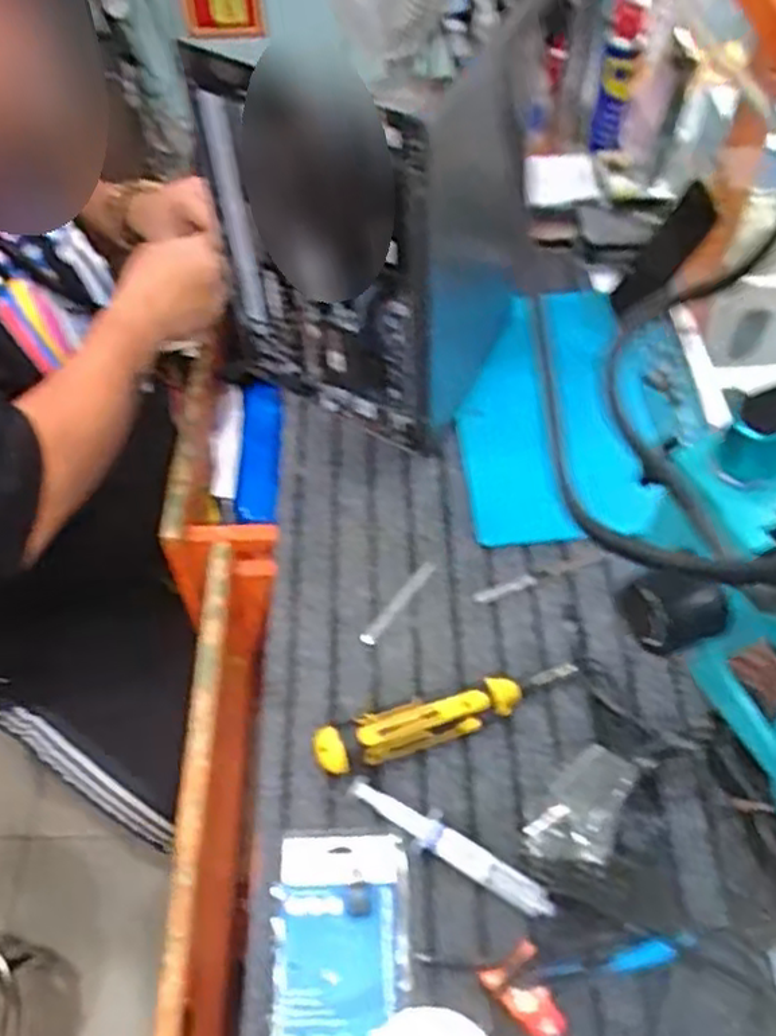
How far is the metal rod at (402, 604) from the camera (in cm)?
74.0
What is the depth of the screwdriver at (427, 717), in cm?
65.6
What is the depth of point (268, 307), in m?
0.739
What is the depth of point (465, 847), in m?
0.598
